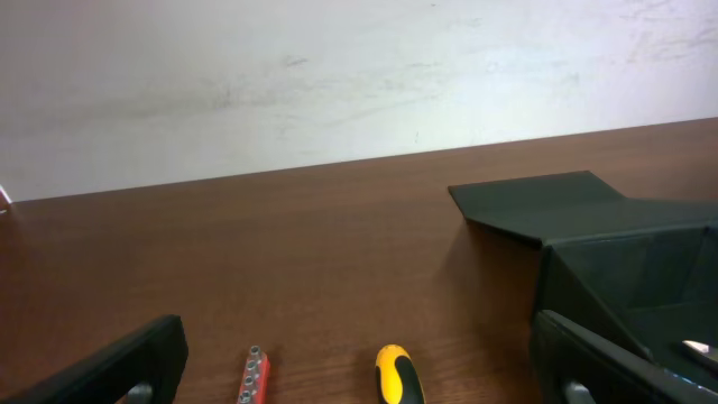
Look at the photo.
What's the spacing between the jaw tips and the screwdriver? Give it in centimeters. Number only. 16.6
